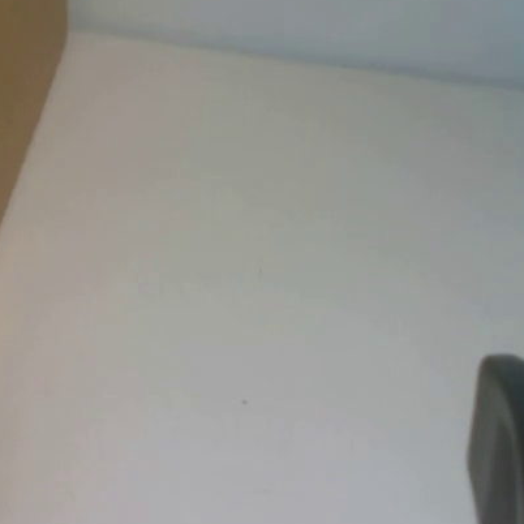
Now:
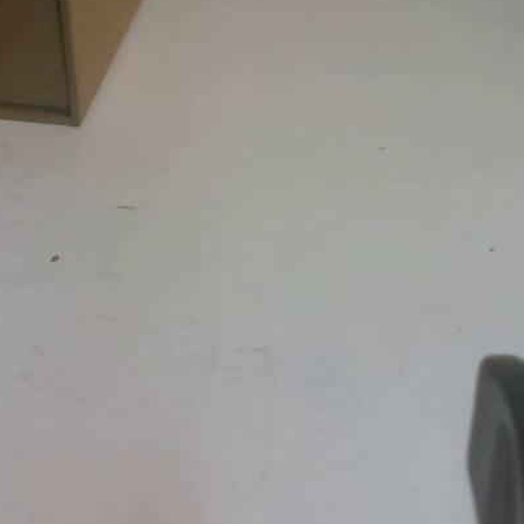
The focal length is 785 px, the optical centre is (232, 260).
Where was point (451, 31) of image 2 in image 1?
[320, 231]
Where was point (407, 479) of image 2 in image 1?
out of view
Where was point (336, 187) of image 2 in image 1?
[193, 467]
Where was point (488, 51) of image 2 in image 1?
[351, 262]
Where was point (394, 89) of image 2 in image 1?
[259, 317]
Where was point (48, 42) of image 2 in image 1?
out of view
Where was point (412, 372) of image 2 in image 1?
out of view
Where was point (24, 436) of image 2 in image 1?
out of view
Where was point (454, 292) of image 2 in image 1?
out of view
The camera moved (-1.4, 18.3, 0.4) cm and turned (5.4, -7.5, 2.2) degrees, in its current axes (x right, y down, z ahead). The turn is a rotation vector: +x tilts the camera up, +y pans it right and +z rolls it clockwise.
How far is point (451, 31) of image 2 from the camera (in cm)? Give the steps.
Same point in image 1: (320, 231)
Lens distortion: small
With the camera's turn undone = (320, 231) rotated by (-5.4, 7.5, -2.2) degrees = (427, 300)
Parallax in y = 300 - 31 = 269 px
Pixels from centre = 300 - 260 = 40 px
Depth = (focal length × move down - pixels from centre × move ahead) / parallax = (785 × 18.3 - 40 × 0.4) / 269 = (14365.5 - 16) / 269 = 14349.5 / 269 = 53.3 cm
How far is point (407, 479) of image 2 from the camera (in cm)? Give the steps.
Same point in image 1: out of view, so can't triangulate
Depth by eye ≈ 26.4 cm
